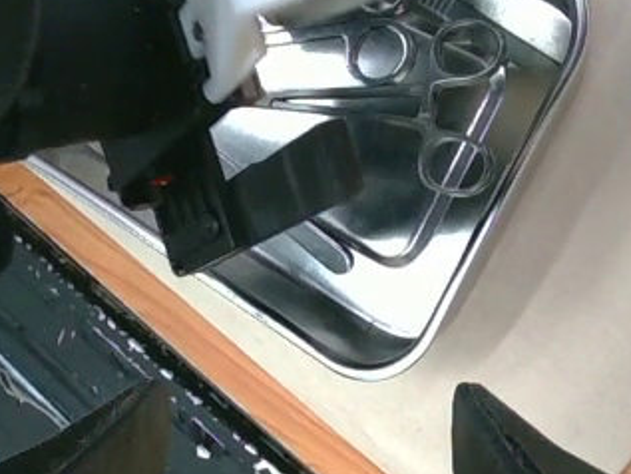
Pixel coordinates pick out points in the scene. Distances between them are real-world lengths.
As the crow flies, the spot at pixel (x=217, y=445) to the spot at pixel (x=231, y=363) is 0.042 m.
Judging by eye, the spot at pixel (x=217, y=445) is 0.368 m from the camera.
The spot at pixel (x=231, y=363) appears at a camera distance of 0.362 m.
